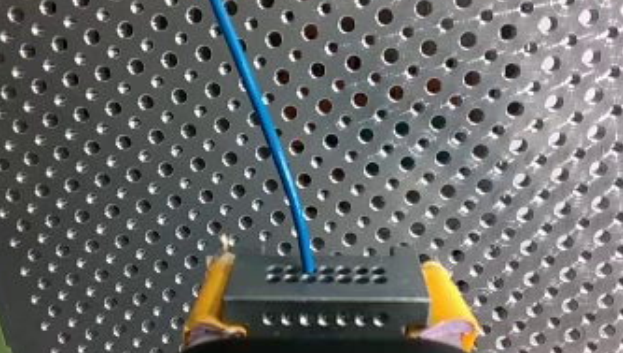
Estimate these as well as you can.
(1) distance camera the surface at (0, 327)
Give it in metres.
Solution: Roughly 0.380 meters.
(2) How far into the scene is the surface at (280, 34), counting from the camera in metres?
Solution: Roughly 0.307 meters.
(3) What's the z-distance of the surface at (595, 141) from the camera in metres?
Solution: Roughly 0.302 meters.
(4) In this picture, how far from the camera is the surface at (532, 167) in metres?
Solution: Roughly 0.310 meters.
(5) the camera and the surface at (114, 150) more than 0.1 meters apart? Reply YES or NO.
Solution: YES.
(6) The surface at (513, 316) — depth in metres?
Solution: Roughly 0.334 meters.
